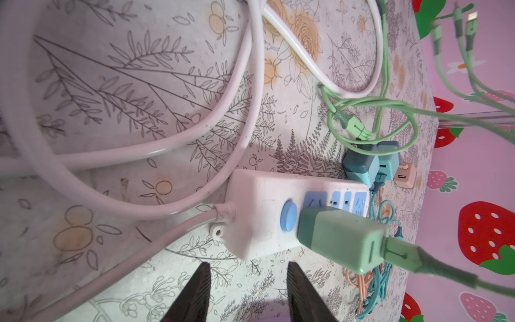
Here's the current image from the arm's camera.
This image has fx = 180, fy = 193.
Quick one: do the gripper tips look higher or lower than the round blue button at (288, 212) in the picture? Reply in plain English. The gripper tips are lower in the picture.
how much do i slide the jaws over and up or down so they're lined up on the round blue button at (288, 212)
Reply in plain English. 2.5 centimetres to the right and 0.9 centimetres up, then it's aligned.
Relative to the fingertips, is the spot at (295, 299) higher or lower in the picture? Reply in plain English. The spot at (295, 299) is lower in the picture.
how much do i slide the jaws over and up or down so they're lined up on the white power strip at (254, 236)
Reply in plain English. 0.2 centimetres to the right and 0.6 centimetres up, then it's aligned.
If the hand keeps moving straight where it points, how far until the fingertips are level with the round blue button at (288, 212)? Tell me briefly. The round blue button at (288, 212): 3.1 centimetres.
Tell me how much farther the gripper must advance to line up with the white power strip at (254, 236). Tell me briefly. Around 1.5 centimetres forward.
